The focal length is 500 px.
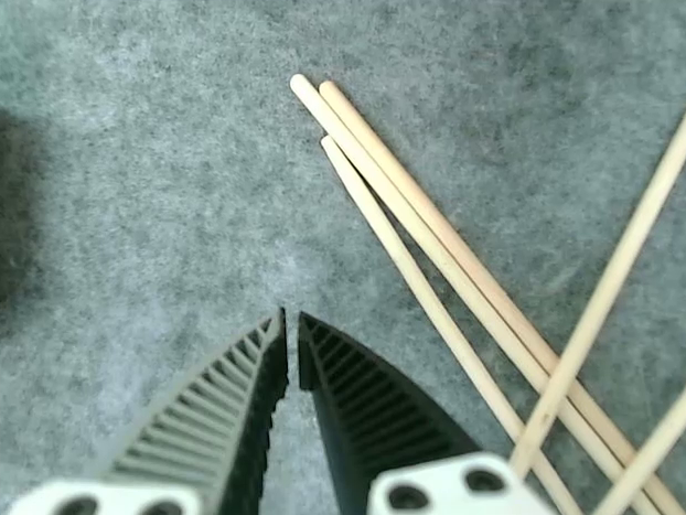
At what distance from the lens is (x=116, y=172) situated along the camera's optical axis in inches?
6.36

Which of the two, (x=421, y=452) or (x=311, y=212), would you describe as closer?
(x=421, y=452)

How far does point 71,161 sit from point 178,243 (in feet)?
0.145

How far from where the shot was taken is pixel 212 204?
159 mm

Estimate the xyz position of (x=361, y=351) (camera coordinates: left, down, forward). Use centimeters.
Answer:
(-0.4, 2.1, 11.0)

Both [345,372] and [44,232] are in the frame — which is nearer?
[345,372]

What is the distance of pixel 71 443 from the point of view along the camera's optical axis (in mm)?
161

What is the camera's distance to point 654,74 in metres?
0.146

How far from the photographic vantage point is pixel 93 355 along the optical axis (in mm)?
161

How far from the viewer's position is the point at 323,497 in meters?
0.157

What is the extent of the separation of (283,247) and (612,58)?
0.371ft

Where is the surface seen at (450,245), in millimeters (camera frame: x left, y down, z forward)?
(-33, -4, 152)

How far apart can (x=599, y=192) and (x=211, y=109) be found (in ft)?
0.400

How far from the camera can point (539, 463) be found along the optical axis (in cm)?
14.8

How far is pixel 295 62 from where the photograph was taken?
0.158 m

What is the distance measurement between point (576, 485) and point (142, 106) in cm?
17.9

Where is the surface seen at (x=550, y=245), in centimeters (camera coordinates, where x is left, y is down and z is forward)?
(-6.3, -0.4, 15.1)

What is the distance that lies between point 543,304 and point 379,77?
0.086 meters

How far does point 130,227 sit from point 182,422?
9.1 cm

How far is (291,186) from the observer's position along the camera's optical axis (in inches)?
6.21

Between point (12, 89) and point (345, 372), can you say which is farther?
point (12, 89)
